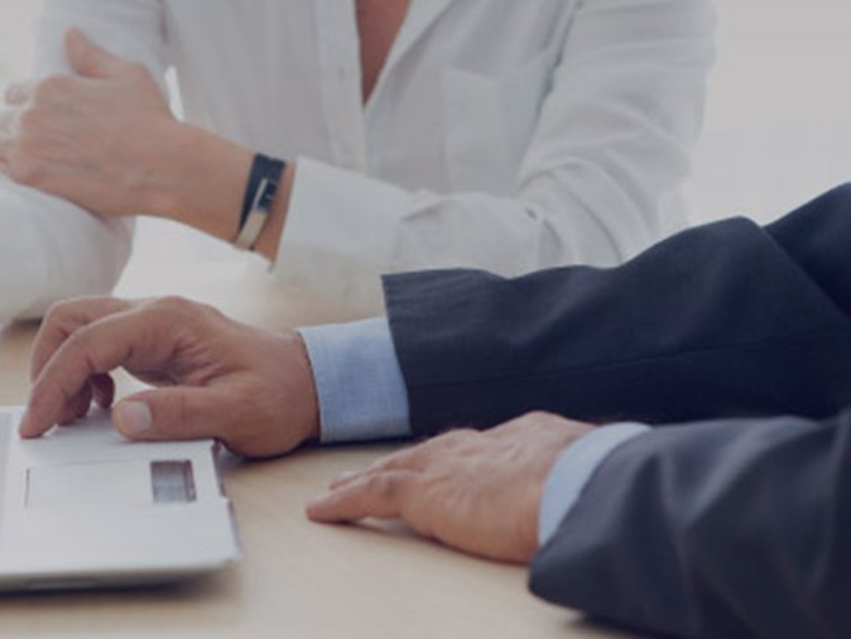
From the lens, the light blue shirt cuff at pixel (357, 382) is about 1.36 m away.
